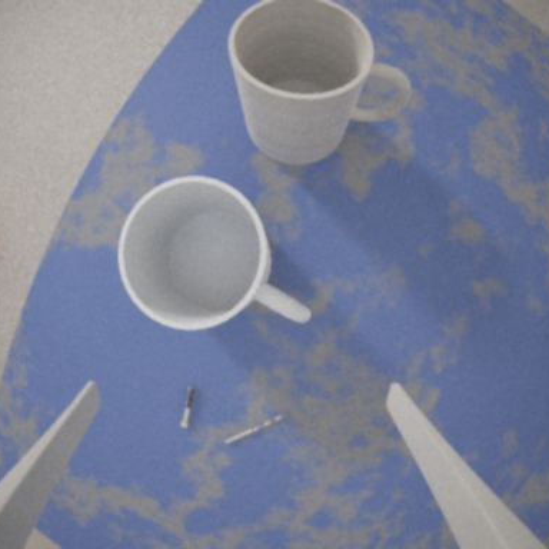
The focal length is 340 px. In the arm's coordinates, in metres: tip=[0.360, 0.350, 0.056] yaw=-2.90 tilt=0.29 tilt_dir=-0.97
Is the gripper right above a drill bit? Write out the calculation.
Drill bit: pixel (253, 429)
Where the gripper would land: (264, 333)
Gap right in the picture ≈ -0.007 m
Gap up in the picture ≈ -0.083 m
Picture right, in the arm's axes = (cos(yaw), sin(yaw)) = (cos(-2.90), sin(-2.90)) = (-0.971, -0.239)
Picture up, in the arm's axes = (-sin(yaw), cos(yaw)) = (0.239, -0.971)
Move = gap right * picture right + gap up * picture up = -0.007 * (-0.971, -0.239) + (-0.083) * (0.239, -0.971) = (-0.013, 0.082) m
Target = tip + move = (0.360, 0.350) + (-0.013, 0.082) = (0.347, 0.432) m
Distance to move = sqrt((-0.013)^2 + 0.082^2) = 0.083 m
Lined up (within 0.02 m)? 0.083 >= 0.02, so no
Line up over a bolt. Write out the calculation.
Bolt: pixel (188, 408)
Where the gripper would land: (264, 333)
Gap right in the picture ≈ -0.061 m
Gap up in the picture ≈ -0.065 m
Picture right, in the arm's axes = (cos(yaw), sin(yaw)) = (cos(-2.90), sin(-2.90)) = (-0.971, -0.239)
Picture up, in the arm's axes = (-sin(yaw), cos(yaw)) = (0.239, -0.971)
Move = gap right * picture right + gap up * picture up = -0.061 * (-0.971, -0.239) + (-0.065) * (0.239, -0.971) = (0.044, 0.078) m
Target = tip + move = (0.360, 0.350) + (0.044, 0.078) = (0.404, 0.428) m
Distance to move = sqrt(0.044^2 + 0.078^2) = 0.090 m
Lined up already (within 0.02 m)? 0.090 >= 0.02, so no
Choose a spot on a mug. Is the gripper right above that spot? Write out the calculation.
Mug: pixel (198, 256)
Where the gripper would land: (264, 333)
Gap right in the picture ≈ -0.053 m
Gap up in the picture ≈ 0.059 m
Picture right, in the arm's axes = (cos(yaw), sin(yaw)) = (cos(-2.90), sin(-2.90)) = (-0.971, -0.239)
Picture up, in the arm's axes = (-sin(yaw), cos(yaw)) = (0.239, -0.971)
Move = gap right * picture right + gap up * picture up = -0.053 * (-0.971, -0.239) + 0.059 * (0.239, -0.971) = (0.066, -0.045) m
Target = tip + move = (0.360, 0.350) + (0.066, -0.045) = (0.426, 0.305) m
Distance to move = sqrt(0.066^2 + (-0.045)^2) = 0.080 m
Lined up (within 0.02 m)? 0.080 >= 0.02, so no
